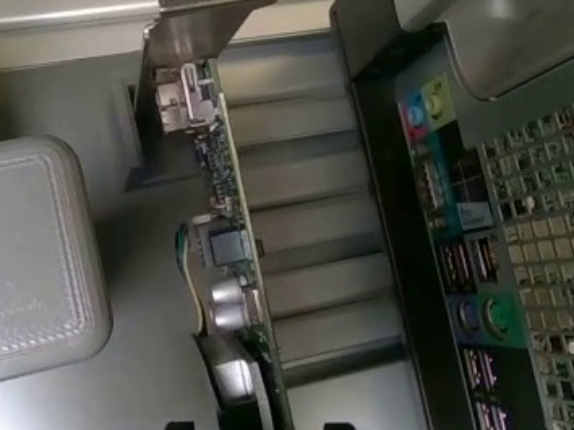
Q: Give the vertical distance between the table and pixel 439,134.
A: About 3.6 centimetres
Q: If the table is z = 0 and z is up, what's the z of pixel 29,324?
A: About 14.1 centimetres
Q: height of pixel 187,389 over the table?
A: About 0.0 centimetres
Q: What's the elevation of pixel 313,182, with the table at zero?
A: About 0.0 centimetres
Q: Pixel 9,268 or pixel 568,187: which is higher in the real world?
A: Pixel 9,268
